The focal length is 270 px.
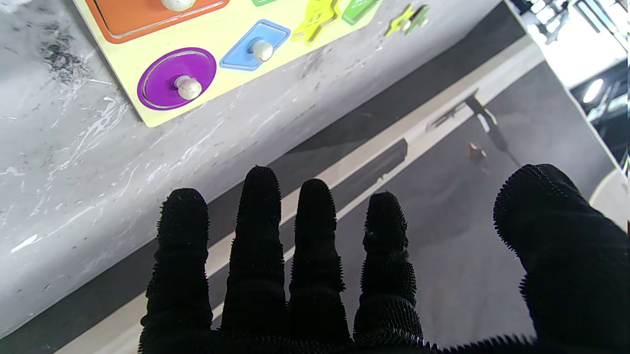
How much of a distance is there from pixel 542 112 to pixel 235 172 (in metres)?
0.953

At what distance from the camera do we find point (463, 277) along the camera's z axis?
2.049 feet

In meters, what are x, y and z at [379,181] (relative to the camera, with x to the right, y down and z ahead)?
(0.154, 0.004, 0.610)

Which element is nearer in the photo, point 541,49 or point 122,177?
point 122,177

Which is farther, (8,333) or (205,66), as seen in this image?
(8,333)

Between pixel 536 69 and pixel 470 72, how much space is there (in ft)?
0.986

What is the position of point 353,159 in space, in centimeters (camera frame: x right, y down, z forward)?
(9.4, -4.6, 59.7)

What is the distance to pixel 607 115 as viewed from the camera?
10.960 ft

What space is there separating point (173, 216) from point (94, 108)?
94mm

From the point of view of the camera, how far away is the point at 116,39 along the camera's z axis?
114 mm

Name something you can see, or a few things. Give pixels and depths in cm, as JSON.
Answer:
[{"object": "board", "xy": [206, 29], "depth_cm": 14.1}, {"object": "purple circle", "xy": [176, 84], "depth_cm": 15.8}]

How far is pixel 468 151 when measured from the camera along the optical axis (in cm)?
70.5

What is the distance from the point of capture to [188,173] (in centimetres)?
30.7

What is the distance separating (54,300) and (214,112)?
1.234ft

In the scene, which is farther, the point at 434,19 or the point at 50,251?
the point at 434,19

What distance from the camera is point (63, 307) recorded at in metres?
0.376

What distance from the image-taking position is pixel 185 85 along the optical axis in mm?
157

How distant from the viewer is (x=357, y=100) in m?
0.562
